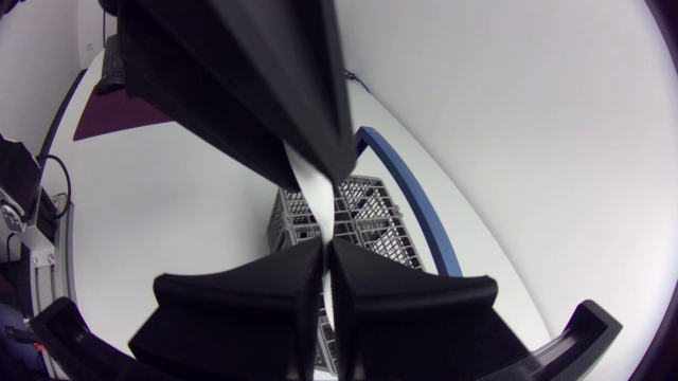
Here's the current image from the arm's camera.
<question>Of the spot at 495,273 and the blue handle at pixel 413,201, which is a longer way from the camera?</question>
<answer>The spot at 495,273.</answer>
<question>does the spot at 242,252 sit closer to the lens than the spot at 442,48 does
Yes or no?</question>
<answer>Yes.</answer>
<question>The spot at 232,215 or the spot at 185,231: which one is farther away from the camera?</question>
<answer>The spot at 232,215.</answer>
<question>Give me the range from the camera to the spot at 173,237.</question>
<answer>Approx. 28.4 centimetres.</answer>
